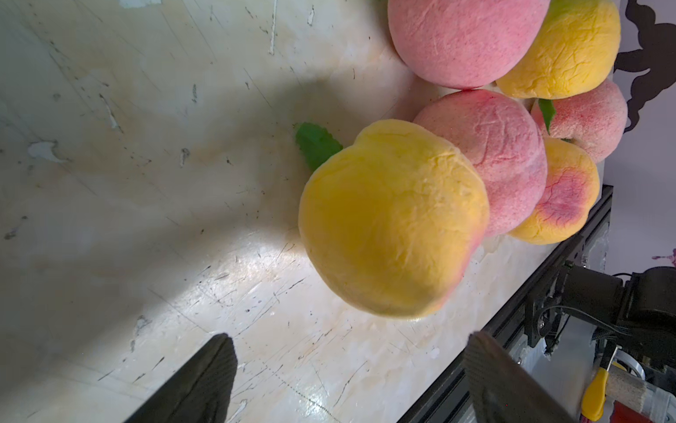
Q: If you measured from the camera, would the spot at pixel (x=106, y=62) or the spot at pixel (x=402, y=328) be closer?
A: Going with the spot at pixel (x=106, y=62).
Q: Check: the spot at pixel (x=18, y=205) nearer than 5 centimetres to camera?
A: No
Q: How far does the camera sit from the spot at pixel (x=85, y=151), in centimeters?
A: It's 9.3 centimetres away.
